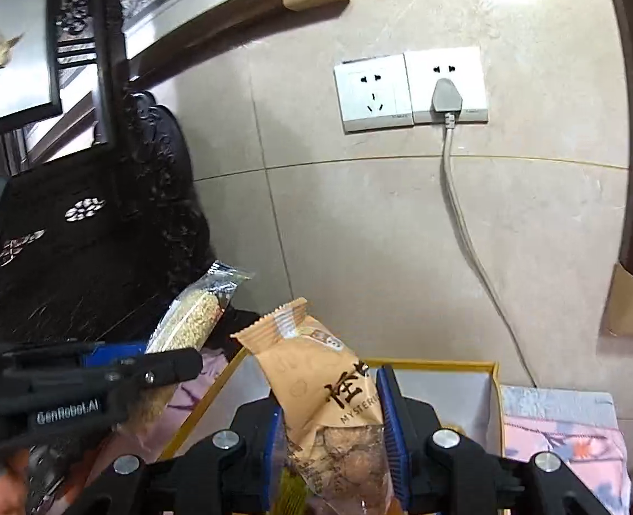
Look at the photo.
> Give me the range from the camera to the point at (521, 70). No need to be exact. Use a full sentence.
The z-distance from the camera to the point at (521, 70) is 0.28 meters.
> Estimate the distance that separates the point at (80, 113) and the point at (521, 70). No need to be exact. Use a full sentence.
The point at (80, 113) and the point at (521, 70) are 0.84 meters apart.
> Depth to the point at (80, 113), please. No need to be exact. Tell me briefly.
The depth at the point at (80, 113) is 0.60 meters.
